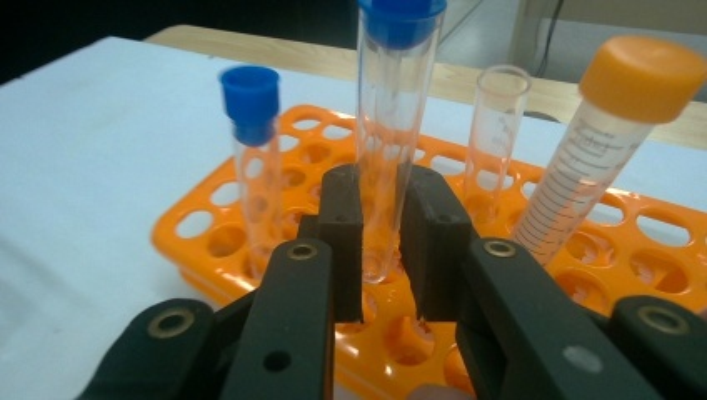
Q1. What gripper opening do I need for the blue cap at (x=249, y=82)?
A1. 1.5 centimetres

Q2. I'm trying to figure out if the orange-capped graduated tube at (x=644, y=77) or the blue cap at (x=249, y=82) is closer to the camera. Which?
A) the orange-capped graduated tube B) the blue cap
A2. A)

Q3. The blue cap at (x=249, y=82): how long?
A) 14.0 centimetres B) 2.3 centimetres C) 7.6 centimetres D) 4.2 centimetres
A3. B)

